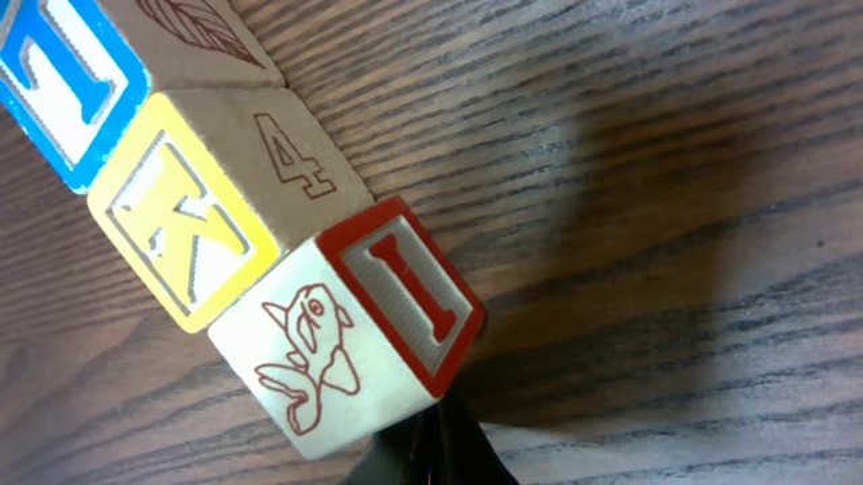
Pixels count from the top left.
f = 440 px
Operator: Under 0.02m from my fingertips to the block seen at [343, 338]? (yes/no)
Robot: No.
